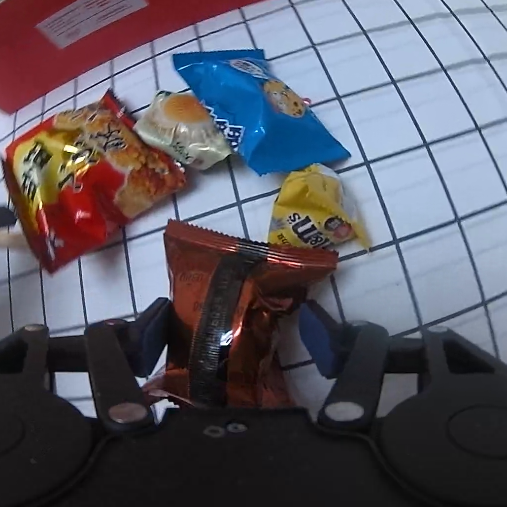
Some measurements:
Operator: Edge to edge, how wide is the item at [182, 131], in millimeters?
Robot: roughly 34 mm
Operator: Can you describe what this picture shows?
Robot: A black gripper reaches toward several colourful snack packets lying on a white surface with a dark grid.
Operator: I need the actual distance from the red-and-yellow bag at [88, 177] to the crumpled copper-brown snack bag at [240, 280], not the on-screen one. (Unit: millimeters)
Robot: roughly 115 mm
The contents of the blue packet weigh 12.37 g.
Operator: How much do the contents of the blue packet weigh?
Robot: The contents of the blue packet weigh 12.37 g.
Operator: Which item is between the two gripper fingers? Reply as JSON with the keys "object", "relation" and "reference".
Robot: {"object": "shiny brown packet", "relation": "between", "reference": "gripper fingers"}
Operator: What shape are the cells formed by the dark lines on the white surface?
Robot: Squares or rectangles
